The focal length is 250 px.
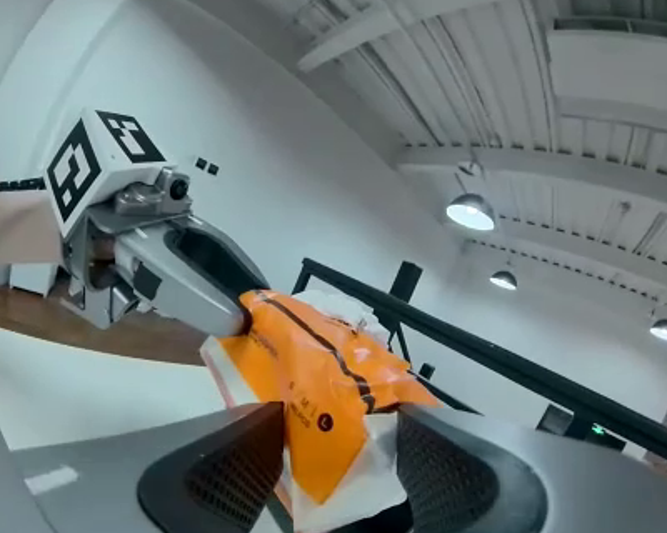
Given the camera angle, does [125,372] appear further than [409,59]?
No

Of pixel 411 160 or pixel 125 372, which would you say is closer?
pixel 125 372

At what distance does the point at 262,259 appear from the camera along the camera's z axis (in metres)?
2.80

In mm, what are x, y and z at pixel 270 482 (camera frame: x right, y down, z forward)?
(-29, 98, 90)

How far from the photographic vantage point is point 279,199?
2.73 metres

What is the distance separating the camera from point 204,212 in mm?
2318

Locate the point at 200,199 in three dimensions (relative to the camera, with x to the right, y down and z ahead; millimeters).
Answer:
(-1283, -668, 2268)

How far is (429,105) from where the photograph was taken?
100.64 inches

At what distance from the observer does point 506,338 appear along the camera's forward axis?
4.40m

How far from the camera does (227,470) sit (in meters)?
0.06

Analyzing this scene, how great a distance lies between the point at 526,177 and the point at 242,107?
3078mm

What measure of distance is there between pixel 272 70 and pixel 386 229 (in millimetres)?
2566

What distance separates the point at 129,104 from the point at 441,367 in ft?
19.76

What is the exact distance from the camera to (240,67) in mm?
2082

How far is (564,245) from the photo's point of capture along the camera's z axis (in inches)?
127.86

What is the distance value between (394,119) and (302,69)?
53.31 inches

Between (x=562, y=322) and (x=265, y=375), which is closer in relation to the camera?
(x=265, y=375)
